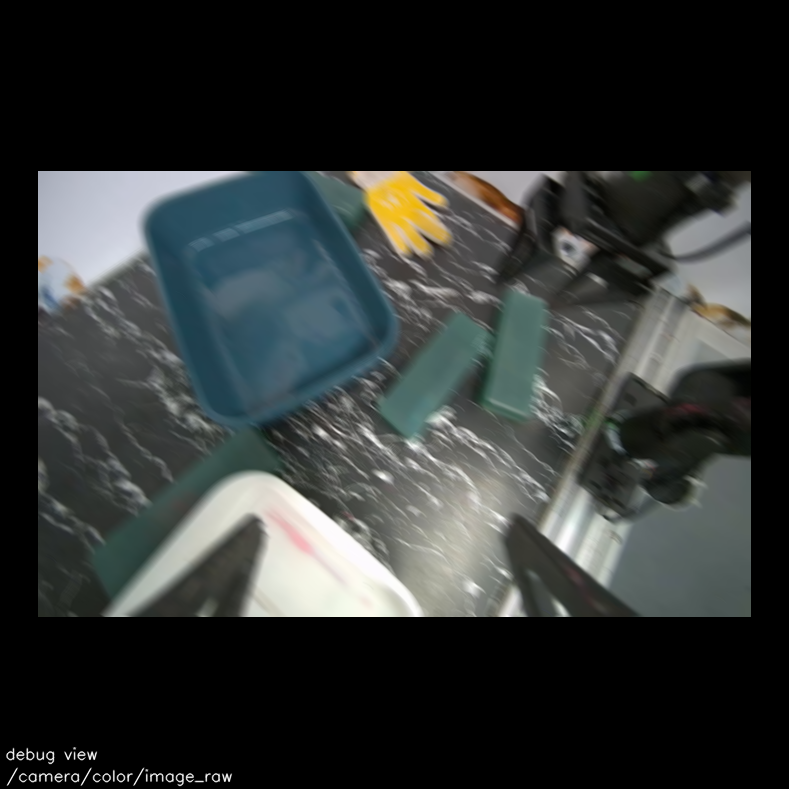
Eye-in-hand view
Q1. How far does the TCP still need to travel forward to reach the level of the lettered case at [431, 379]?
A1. 257 mm

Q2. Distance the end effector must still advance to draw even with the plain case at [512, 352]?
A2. 292 mm

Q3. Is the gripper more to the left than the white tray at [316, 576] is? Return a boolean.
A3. false

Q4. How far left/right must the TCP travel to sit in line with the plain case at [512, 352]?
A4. 188 mm right

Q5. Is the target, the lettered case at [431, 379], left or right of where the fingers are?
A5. right

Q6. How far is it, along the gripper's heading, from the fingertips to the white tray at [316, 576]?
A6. 95 mm

